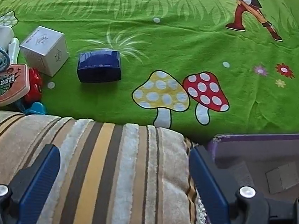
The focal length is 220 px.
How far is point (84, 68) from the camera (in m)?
0.237
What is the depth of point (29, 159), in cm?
13.5
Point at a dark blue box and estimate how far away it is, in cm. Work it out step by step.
Position in the image: (100, 65)
Opposite edges: (77, 68), (120, 64)
Apparent size = √((120 - 77)² + (68 - 64)²) = 43 px
Physical size ≈ 4.8 cm
Depth = focal length × physical size / apparent size = 220 × 4.8 / 43 = 24.6 cm
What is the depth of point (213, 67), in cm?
26.9
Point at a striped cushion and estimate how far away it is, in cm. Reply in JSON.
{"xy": [89, 199], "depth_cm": 11.9}
